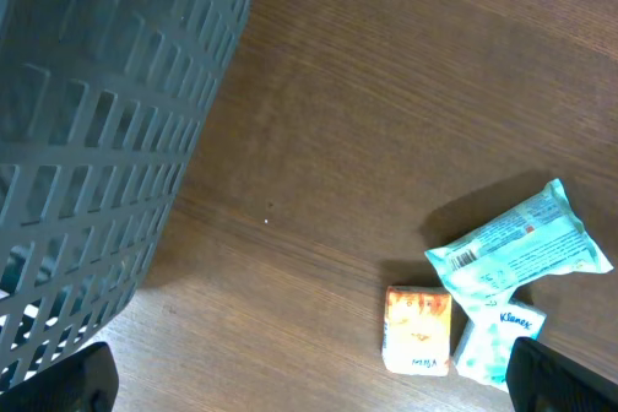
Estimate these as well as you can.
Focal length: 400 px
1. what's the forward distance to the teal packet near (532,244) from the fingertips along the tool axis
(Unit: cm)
20.9 cm forward.
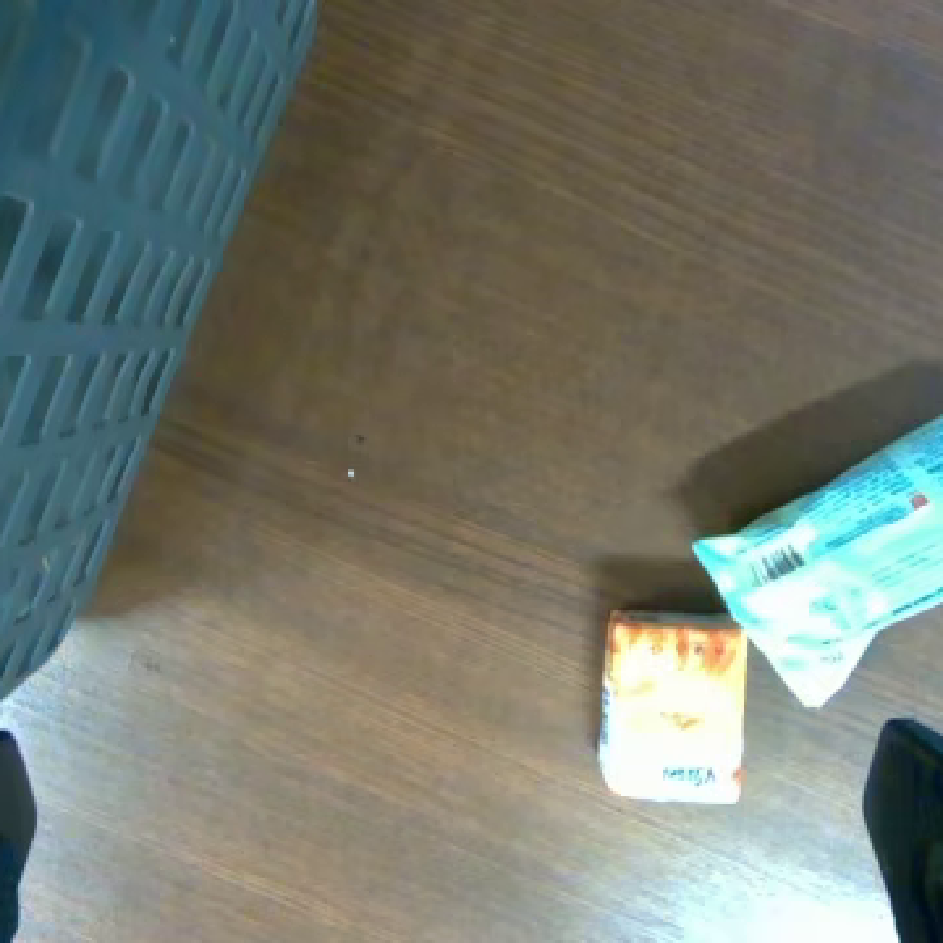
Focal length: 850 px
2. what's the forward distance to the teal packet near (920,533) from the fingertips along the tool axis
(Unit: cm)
20.4 cm forward.
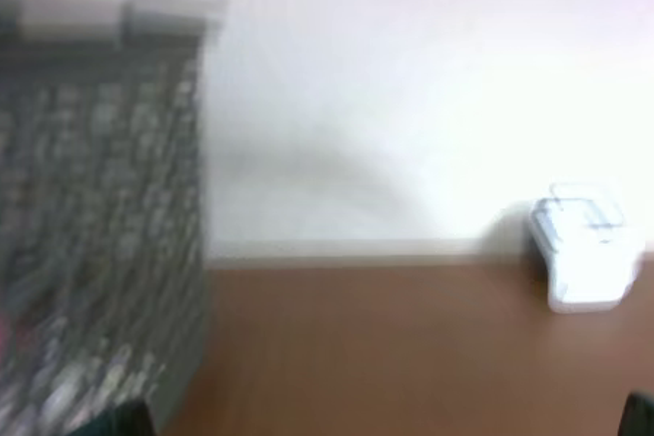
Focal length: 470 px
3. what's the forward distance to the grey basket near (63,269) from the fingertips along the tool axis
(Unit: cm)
11.3 cm forward.
